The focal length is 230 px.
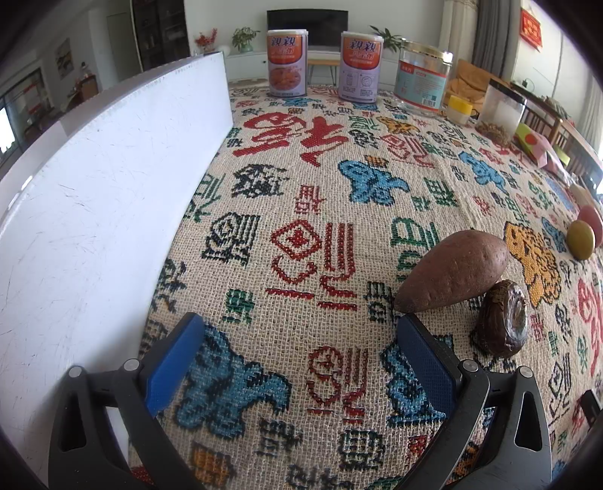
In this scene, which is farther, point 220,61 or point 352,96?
point 352,96

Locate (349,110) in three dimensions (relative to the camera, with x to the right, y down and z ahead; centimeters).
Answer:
(7.2, -20.0, 28.6)

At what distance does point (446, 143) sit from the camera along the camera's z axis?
241mm

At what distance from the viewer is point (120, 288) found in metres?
0.091

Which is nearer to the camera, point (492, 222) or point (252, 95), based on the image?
point (492, 222)

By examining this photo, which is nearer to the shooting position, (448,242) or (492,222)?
(448,242)

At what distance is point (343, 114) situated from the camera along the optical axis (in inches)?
10.90

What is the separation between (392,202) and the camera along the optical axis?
166mm

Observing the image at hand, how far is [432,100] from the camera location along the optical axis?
268 millimetres

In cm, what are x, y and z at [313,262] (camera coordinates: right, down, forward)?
(0.9, 0.7, 13.5)

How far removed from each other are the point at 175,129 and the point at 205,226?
0.074 metres

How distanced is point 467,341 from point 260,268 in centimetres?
13.0

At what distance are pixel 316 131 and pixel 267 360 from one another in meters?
0.231

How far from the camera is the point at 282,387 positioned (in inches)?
3.71

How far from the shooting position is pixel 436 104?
0.899ft

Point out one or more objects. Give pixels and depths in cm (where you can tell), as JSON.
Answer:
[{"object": "white board", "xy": [93, 195]}, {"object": "red apple", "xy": [592, 224]}, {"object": "yellow-lidded pot", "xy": [459, 109], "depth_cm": 28.0}, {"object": "brown sweet potato", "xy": [453, 271], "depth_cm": 9.7}, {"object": "clear container", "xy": [502, 113]}, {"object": "dark wrinkled passion fruit", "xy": [502, 318]}]

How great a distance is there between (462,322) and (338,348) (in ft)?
0.253

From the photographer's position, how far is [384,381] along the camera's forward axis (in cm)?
9.4
